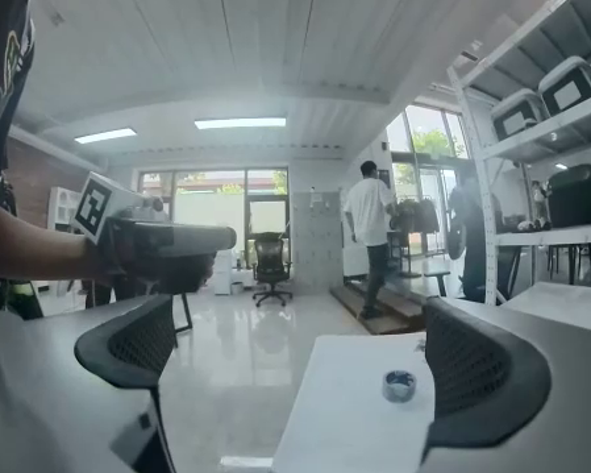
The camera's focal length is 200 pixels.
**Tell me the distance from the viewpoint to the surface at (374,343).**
725 mm.

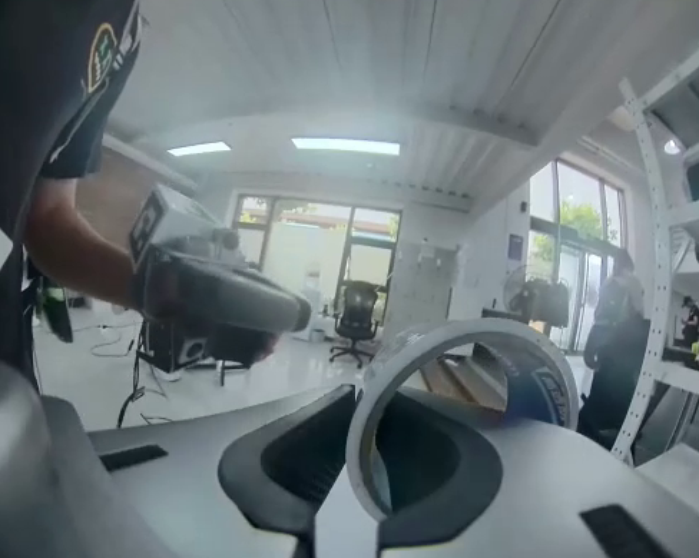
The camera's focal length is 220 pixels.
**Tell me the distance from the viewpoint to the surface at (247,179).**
3681 mm.

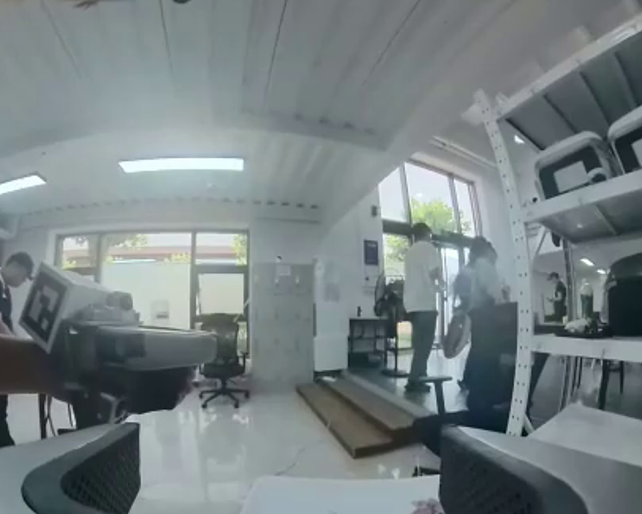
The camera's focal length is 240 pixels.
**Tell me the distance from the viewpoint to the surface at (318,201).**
3685 mm.

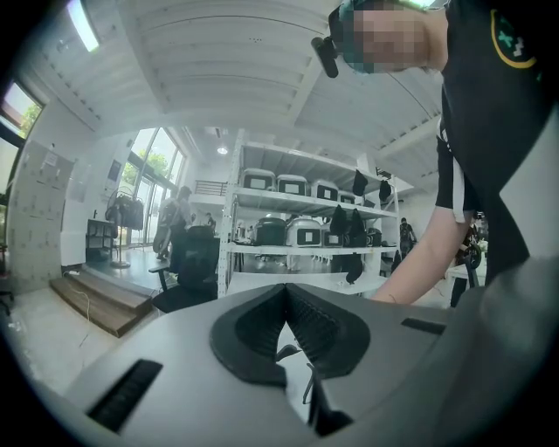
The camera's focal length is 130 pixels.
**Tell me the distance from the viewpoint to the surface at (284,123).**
1629 mm.

